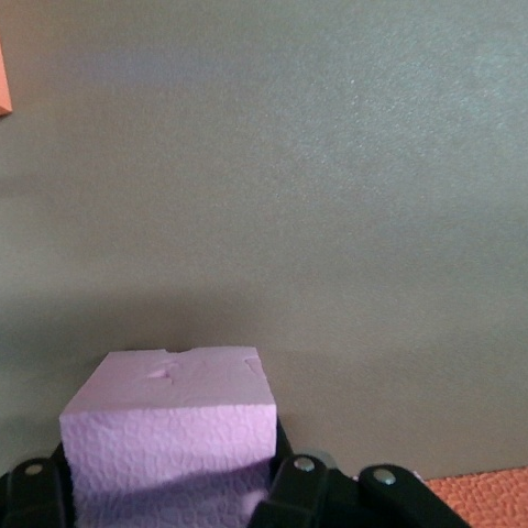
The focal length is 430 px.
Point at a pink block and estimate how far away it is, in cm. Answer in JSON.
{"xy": [169, 433], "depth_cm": 11.5}
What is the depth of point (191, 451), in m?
0.12
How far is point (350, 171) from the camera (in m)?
0.16
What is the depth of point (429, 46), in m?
0.16
